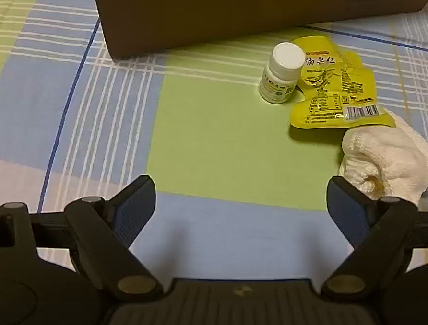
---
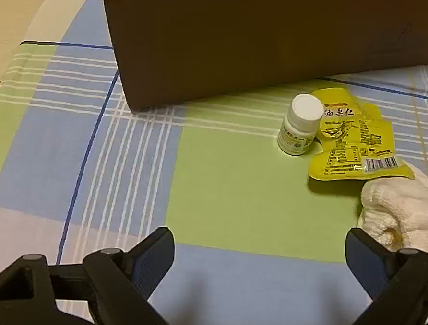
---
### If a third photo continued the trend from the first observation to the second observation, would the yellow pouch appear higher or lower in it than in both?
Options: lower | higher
lower

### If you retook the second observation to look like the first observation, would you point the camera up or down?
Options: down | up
down

